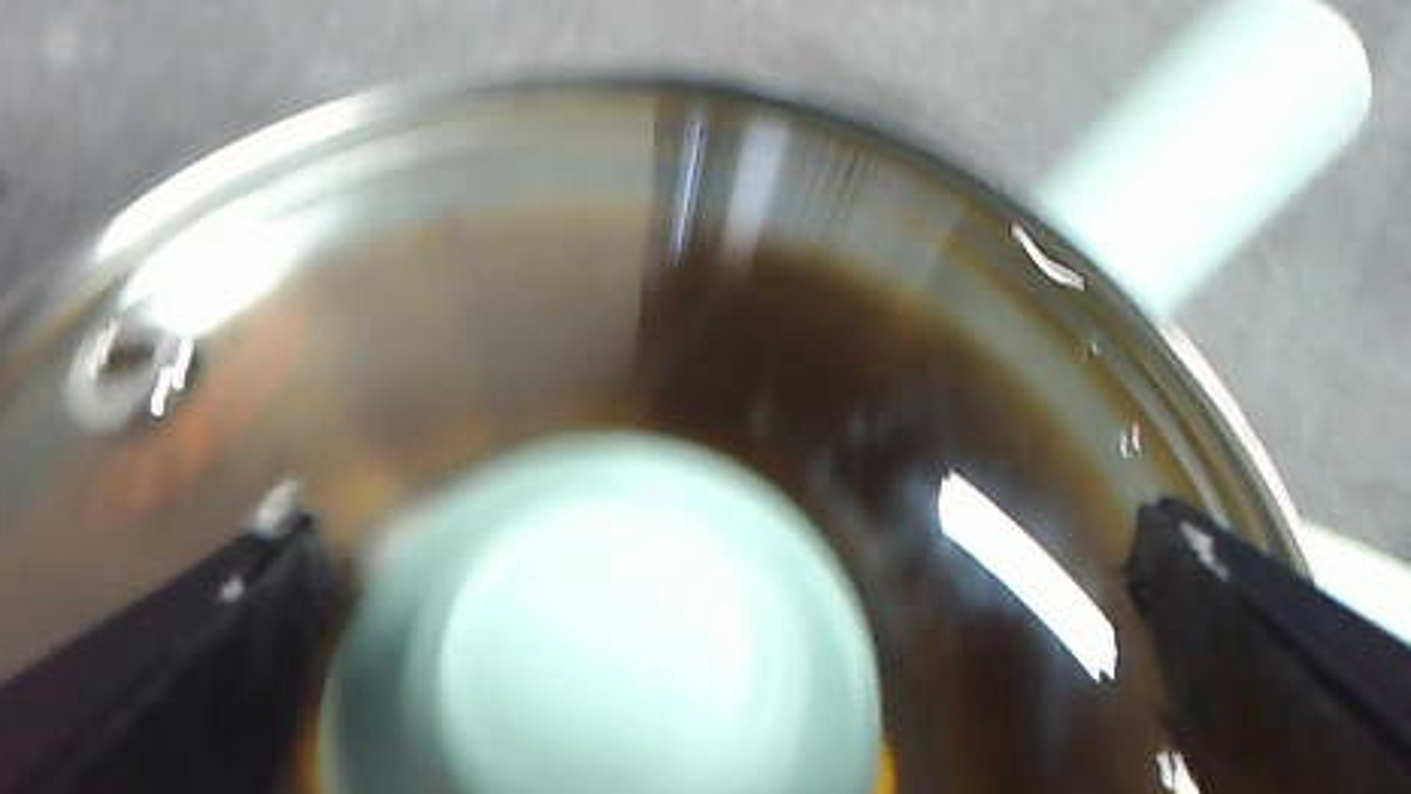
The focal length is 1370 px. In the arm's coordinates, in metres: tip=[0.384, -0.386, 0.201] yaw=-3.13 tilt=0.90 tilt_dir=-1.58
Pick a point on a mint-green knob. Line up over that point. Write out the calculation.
Mint-green knob: pixel (604, 689)
Going straight down, the gripper lands at: (742, 549)
Error right in the picture ≈ -0.012 m
Error up in the picture ≈ -0.013 m
Picture right, in the arm's axes = (cos(yaw), sin(yaw)) = (cos(-3.13), sin(-3.13)) = (-1.000, -0.012)
Picture up, in the arm's axes = (-sin(yaw), cos(yaw)) = (0.012, -1.000)
Move = error right * picture right + error up * picture up = -0.012 * (-1.000, -0.012) + (-0.013) * (0.012, -1.000) = (0.012, 0.013) m
New position = tip + move = (0.384, -0.386) + (0.012, 0.013) = (0.396, -0.373) m
Length of the move = sqrt(0.012^2 + 0.013^2) = 0.018 m
Lined up to begin with (within 0.02 m)? 0.018 < 0.02, so yes
